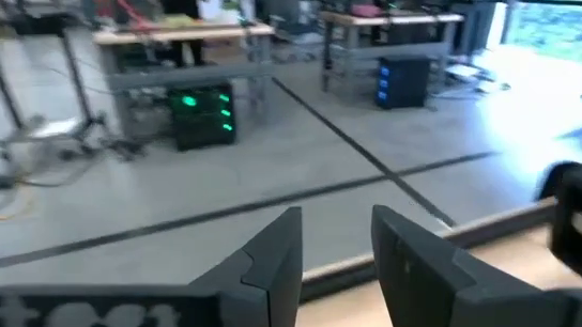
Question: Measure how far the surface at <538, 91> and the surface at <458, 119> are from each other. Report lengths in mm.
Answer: 1538

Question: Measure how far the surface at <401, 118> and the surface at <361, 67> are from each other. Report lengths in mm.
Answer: 734

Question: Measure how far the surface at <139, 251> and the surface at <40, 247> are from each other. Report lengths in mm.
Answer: 522

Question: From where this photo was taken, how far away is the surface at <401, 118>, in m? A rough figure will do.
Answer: 3.24

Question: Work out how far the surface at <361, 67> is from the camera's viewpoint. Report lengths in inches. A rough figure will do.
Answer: 141

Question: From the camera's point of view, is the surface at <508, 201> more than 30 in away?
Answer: yes

